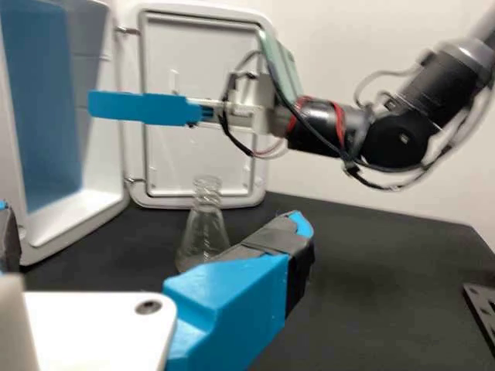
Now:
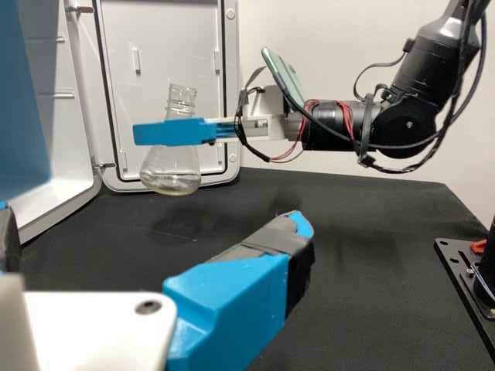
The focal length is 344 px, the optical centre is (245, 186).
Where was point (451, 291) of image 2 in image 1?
[481, 345]
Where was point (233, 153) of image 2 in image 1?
[259, 177]
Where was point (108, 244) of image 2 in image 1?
[134, 261]
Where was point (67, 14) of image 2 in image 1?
[113, 34]
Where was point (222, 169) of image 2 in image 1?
[247, 192]
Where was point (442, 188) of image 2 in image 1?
[468, 230]
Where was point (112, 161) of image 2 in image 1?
[142, 177]
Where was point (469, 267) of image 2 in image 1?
out of view
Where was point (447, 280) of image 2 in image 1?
[476, 332]
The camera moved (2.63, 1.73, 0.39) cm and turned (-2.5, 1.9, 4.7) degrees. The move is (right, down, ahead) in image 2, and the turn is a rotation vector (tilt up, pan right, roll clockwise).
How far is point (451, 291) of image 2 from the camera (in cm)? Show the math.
Same point in image 1: (481, 345)
Lens distortion: too large to triangulate
Depth by eye ~ 40.1 cm
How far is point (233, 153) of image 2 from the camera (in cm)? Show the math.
Same point in image 1: (259, 177)
Lens distortion: small
With the camera's turn undone = (259, 177) rotated by (2.5, -1.9, -4.7) degrees = (246, 161)
Shift in x = 246 - 233 = 13 px
Pixels from centre = 246 - 245 = 1 px
Depth = (focal length * move right - pixels from centre * move ahead) / shift = (344 * 2.63 - 1 * 0.39) / 13 = (904.72 - 0.39) / 13 = 904.33 / 13 = 69.6 cm
